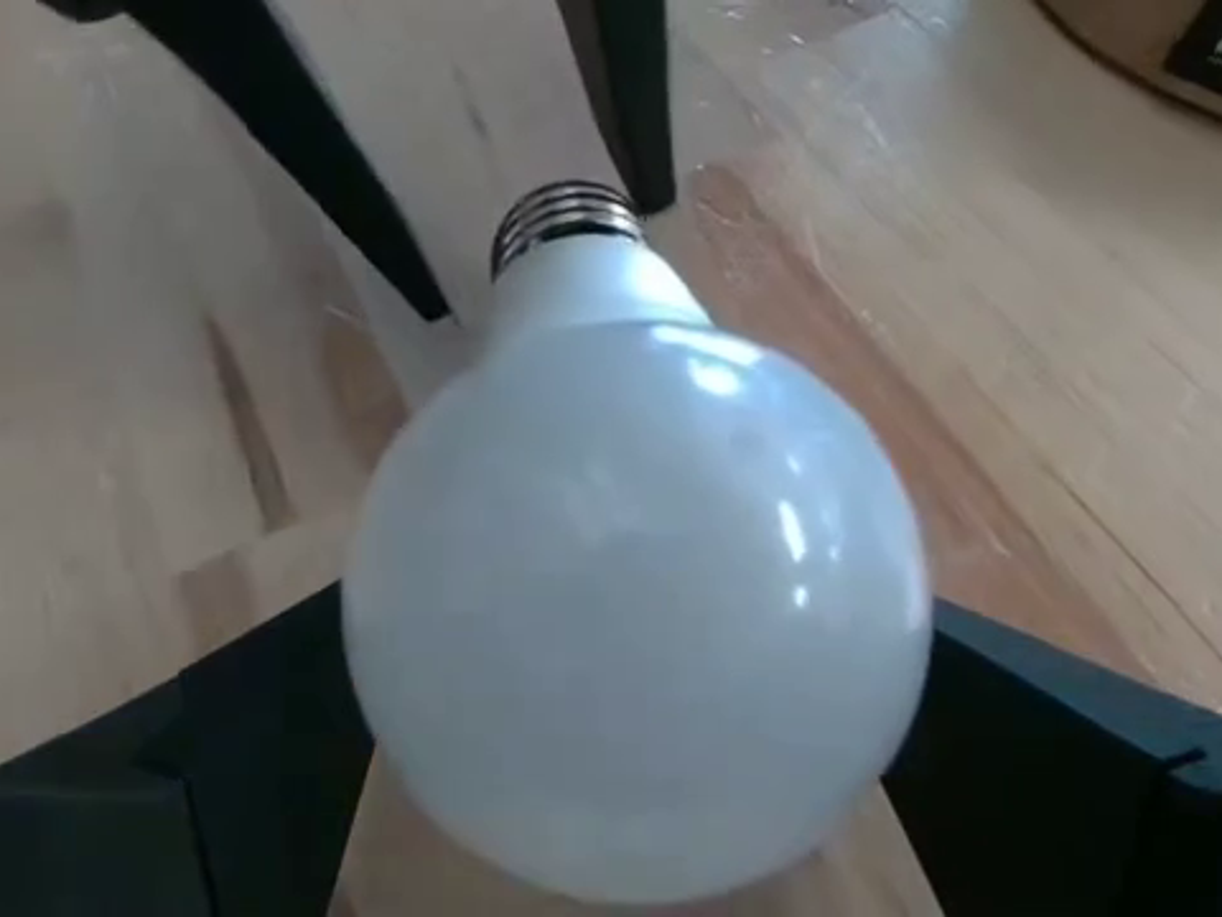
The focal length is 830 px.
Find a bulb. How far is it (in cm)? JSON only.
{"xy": [640, 599], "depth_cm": 6.3}
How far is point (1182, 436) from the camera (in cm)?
12.2
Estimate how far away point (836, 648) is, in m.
0.065
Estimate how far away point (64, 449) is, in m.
0.135
